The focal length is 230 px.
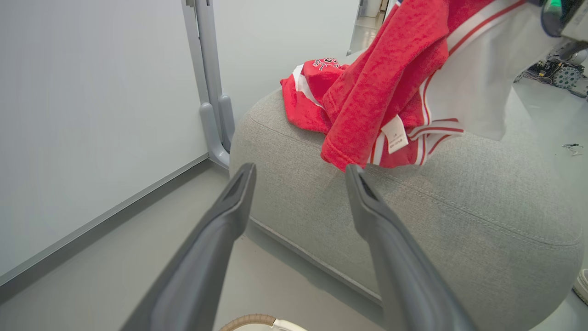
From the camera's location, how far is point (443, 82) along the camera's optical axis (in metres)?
0.215

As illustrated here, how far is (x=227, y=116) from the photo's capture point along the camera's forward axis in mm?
691

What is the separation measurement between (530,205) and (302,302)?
0.415m

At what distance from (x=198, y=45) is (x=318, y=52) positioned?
63.4 centimetres

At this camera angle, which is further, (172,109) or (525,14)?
(172,109)

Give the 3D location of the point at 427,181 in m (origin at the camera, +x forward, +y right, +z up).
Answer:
(0.285, 0.171, -0.030)

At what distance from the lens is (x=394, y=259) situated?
65 millimetres

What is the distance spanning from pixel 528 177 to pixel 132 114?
0.683 meters

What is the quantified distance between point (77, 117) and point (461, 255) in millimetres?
639

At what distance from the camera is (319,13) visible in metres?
0.904

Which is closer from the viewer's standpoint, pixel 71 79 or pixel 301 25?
pixel 71 79

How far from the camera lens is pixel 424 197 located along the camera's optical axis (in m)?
0.280

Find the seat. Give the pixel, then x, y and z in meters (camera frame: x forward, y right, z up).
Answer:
(459, 220), at (0.265, 0.200, -0.075)

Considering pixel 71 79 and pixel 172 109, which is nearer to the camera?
pixel 71 79

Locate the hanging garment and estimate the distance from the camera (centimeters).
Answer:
[381, 82], 20.2 centimeters

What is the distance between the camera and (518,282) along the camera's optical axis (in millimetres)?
246

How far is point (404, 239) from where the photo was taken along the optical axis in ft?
0.225

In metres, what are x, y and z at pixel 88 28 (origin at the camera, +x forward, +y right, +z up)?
(0.353, -0.344, 0.219)

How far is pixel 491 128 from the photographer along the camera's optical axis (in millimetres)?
210

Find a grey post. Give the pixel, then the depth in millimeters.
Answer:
(211, 92), 627 millimeters
